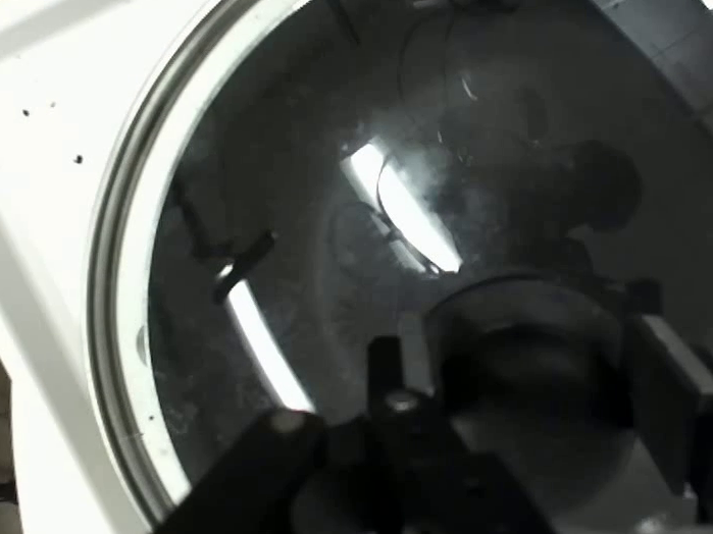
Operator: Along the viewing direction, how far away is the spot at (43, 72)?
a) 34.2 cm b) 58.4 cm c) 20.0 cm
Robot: a) 34.2 cm
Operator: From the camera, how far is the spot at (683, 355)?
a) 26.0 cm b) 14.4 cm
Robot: b) 14.4 cm
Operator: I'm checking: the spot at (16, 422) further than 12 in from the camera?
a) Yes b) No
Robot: a) Yes
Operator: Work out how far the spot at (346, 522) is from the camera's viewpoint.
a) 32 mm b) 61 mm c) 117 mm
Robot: c) 117 mm
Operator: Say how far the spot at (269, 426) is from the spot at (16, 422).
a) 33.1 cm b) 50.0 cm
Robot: a) 33.1 cm
